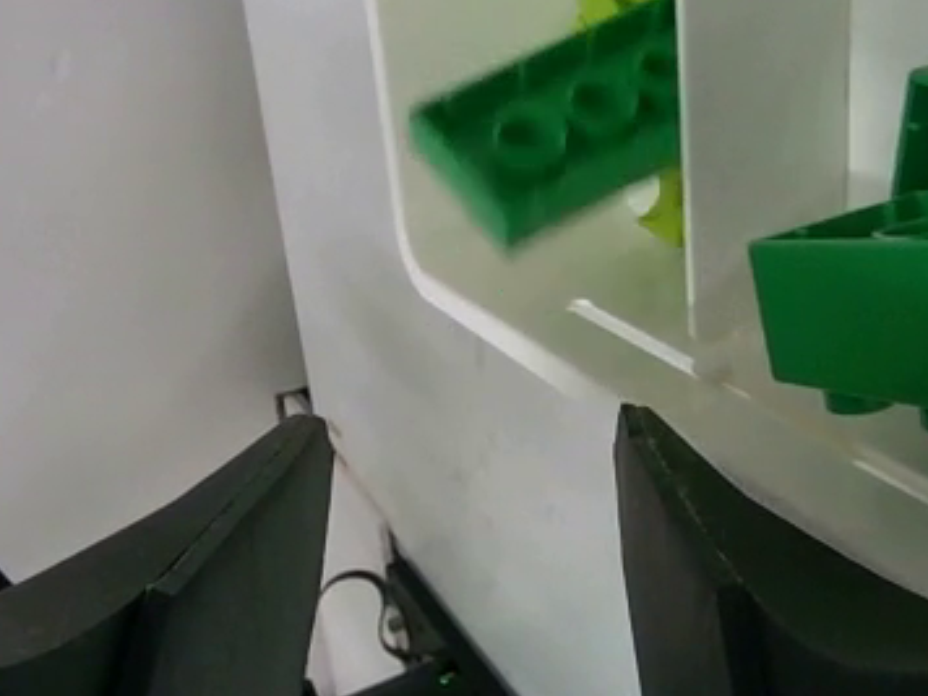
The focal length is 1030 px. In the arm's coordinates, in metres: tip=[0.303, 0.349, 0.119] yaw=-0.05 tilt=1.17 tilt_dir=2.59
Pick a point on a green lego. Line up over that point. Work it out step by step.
Green lego: pixel (569, 121)
Where the gripper would land: (761, 355)
Offset right in the image: about -0.035 m
Offset up in the image: about 0.033 m
Image right, in the arm's axes = (cos(yaw), sin(yaw)) = (cos(-0.05), sin(-0.05)) = (0.999, -0.050)
Image up, in the arm's axes = (-sin(yaw), cos(yaw)) = (0.050, 0.999)
Move = offset right * image right + offset up * image up = -0.035 * (0.999, -0.050) + 0.033 * (0.050, 0.999) = (-0.033, 0.035) m
Target = tip + move = (0.303, 0.349) + (-0.033, 0.035) = (0.270, 0.384) m
Length of the move = sqrt((-0.033)^2 + 0.035^2) = 0.048 m
Already lined up (within 0.02 m)? 0.048 >= 0.02, so no
